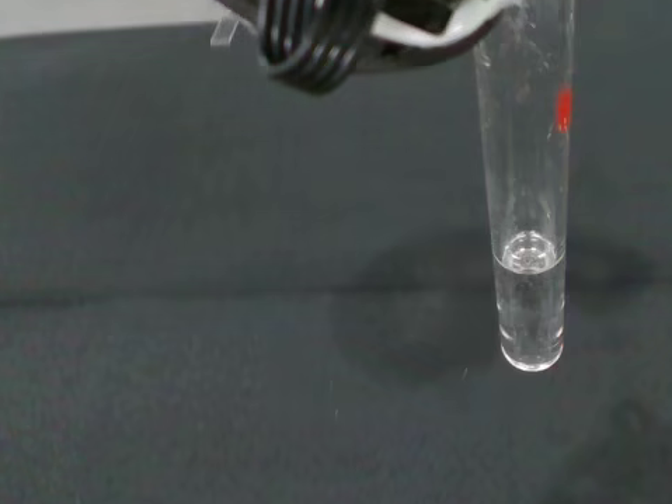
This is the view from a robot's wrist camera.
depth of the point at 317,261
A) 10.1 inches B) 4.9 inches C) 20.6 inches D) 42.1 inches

C)

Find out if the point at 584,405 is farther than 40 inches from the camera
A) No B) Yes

A)

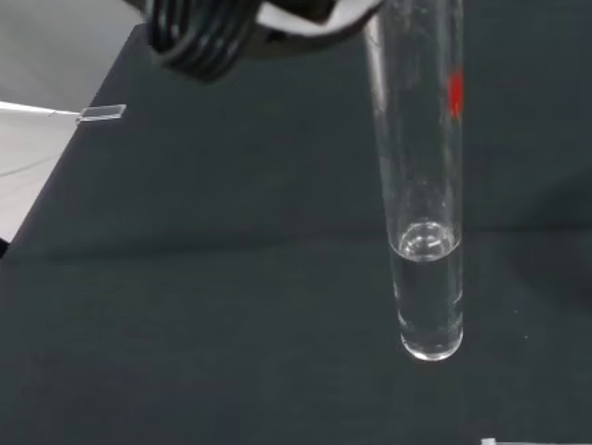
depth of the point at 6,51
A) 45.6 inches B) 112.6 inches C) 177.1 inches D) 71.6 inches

D)

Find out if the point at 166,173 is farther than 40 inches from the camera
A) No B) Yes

A)

